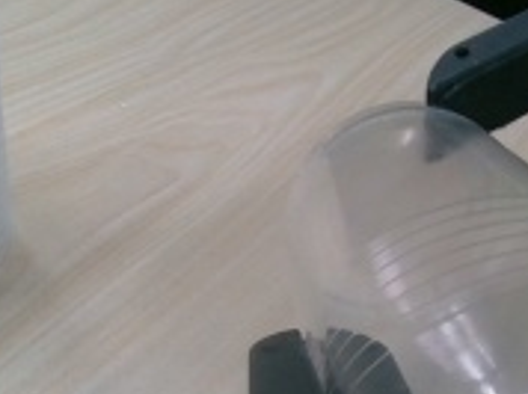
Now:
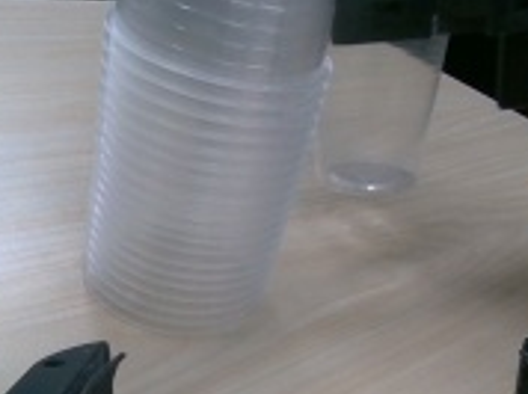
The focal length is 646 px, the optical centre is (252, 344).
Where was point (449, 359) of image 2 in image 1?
[246, 265]
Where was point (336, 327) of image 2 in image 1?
[110, 258]
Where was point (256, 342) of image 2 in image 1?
[12, 303]
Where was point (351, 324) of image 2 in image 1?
[128, 249]
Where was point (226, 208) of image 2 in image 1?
out of view
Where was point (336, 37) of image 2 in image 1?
out of view
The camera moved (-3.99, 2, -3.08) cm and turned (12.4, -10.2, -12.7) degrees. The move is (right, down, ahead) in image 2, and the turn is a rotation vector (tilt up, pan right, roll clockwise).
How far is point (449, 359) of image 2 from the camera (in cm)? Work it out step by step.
In image 1: (246, 265)
Lens distortion: small
Corrected for the turn = (246, 265) rotated by (-12.4, 10.2, 12.7) degrees = (364, 418)
Shift in x = 364 − 449 = -85 px
Pixels from centre = 364 − 252 = 112 px
Depth = (focal length × move right − pixels from centre × move ahead) ÷ shift = (646 × (-3.99) − 112 × (-3.08)) ÷ (-85) = (-2577.54 − (-344.96)) ÷ (-85) = -2232.58 ÷ (-85) = 26.3 cm
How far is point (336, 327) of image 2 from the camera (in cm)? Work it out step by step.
In image 1: (110, 258)
Lens distortion: small
Corrected for the turn = (110, 258) rotated by (-12.4, 10.2, 12.7) degrees = (234, 382)
Shift in x = 234 − 336 = -102 px
Pixels from centre = 234 − 252 = -18 px
Depth = (focal length × move right − pixels from centre × move ahead) ÷ shift = (646 × (-3.99) − (-18) × (-3.08)) ÷ (-102) = (-2577.54 − 55.44) ÷ (-102) = -2632.98 ÷ (-102) = 25.8 cm
